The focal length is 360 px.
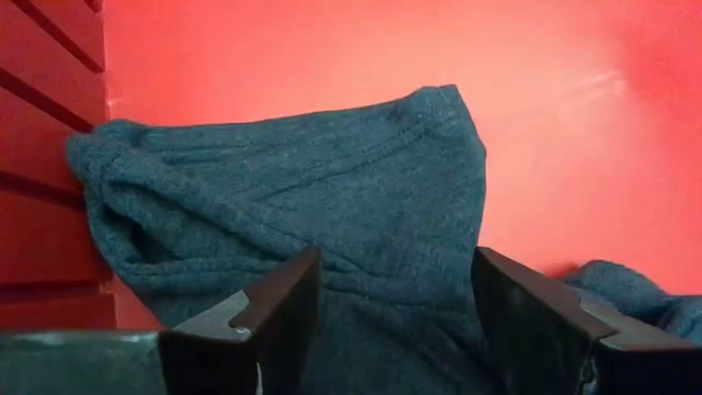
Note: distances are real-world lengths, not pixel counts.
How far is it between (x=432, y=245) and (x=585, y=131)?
97 millimetres

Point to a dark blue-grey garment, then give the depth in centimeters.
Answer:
(329,209), 15.2 centimeters

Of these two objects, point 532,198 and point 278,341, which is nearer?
point 278,341

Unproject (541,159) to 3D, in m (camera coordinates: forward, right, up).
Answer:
(0.165, 0.087, 0.019)

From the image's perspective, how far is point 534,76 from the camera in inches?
6.90

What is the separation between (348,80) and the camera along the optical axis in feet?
0.567

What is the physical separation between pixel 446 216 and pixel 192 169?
0.112 metres

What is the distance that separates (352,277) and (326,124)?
0.068 metres

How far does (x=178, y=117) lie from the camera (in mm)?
167

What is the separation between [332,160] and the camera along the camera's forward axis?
154mm

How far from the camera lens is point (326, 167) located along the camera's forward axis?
153 millimetres

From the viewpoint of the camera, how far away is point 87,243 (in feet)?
0.471

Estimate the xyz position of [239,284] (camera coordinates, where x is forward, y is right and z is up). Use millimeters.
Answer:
(140, -45, -33)

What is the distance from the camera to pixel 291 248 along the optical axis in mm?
141

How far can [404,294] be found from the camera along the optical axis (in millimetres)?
140

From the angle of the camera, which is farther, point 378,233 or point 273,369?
point 378,233

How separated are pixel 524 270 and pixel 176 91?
0.168 m

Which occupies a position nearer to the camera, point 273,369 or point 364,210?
point 273,369
